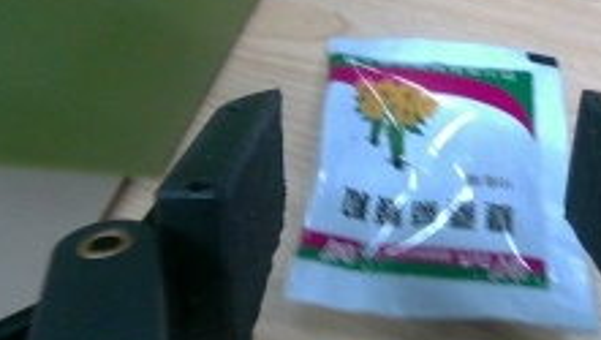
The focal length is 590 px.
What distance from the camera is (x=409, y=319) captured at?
0.468 feet

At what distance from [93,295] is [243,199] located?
2.3 cm

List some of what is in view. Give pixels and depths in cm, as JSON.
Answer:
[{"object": "sachet", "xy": [436, 180], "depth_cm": 14.7}]

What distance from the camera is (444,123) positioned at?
155 mm

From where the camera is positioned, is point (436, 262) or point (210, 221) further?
point (436, 262)

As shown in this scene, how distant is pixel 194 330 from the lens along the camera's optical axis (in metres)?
0.079

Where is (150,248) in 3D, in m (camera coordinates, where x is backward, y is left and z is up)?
(-0.070, 0.016, -0.009)

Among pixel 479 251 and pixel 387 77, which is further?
pixel 387 77

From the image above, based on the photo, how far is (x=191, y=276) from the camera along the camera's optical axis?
7.6cm

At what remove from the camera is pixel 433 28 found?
182mm

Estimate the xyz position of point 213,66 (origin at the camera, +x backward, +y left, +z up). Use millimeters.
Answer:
(-177, 25, 31)

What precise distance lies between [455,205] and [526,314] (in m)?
0.030

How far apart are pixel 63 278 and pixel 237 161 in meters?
0.025

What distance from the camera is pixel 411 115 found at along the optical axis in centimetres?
15.7

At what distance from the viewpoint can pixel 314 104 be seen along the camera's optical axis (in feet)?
0.571

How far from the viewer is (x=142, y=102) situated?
0.148 m

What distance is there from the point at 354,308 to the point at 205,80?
8.0cm

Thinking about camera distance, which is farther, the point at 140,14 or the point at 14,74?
the point at 140,14
